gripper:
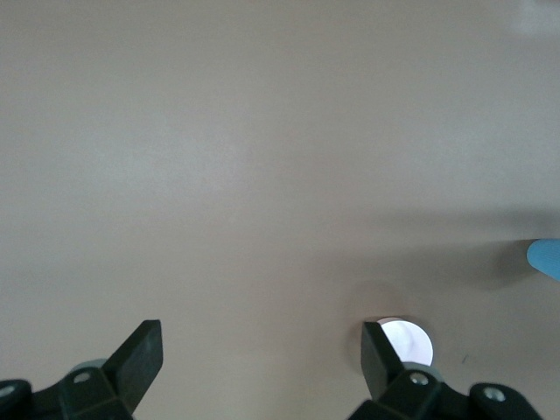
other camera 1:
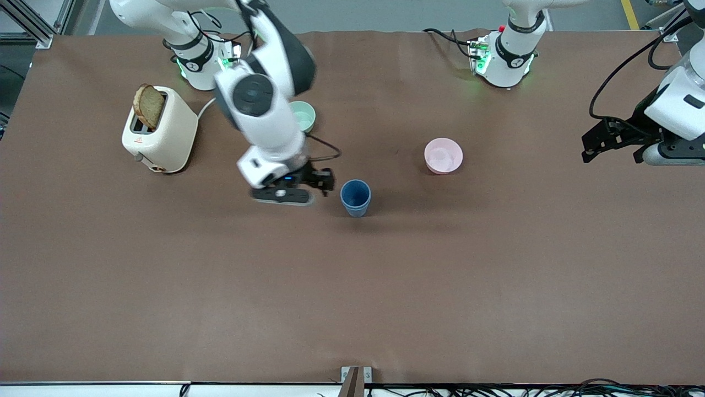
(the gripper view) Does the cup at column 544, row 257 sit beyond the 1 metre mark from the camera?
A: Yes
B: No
B
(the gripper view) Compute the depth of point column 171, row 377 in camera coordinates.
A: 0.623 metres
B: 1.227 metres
A
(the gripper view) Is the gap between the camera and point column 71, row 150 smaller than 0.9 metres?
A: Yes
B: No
A
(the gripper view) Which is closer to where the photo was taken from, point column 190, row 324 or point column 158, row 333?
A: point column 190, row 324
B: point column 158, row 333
B
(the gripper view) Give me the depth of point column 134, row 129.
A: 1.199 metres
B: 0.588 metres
B
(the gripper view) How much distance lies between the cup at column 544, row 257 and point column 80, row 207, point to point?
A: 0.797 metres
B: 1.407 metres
A
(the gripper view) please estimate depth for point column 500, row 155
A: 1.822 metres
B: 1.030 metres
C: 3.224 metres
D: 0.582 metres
D
